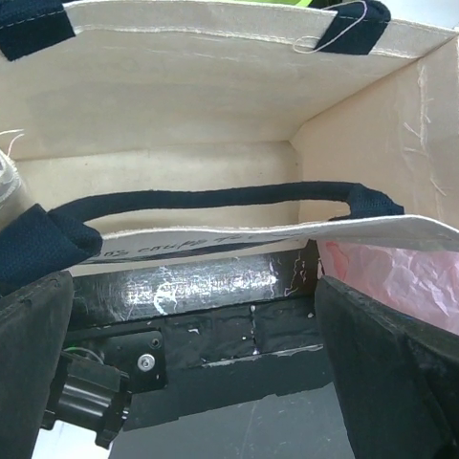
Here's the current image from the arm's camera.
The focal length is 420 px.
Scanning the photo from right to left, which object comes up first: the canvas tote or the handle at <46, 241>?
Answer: the canvas tote
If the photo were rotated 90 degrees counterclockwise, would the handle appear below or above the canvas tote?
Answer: below
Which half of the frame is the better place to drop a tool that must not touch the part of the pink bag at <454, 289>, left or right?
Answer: left
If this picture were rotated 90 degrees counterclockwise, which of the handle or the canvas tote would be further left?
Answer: the canvas tote
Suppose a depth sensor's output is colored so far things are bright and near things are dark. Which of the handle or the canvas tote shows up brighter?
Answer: the canvas tote
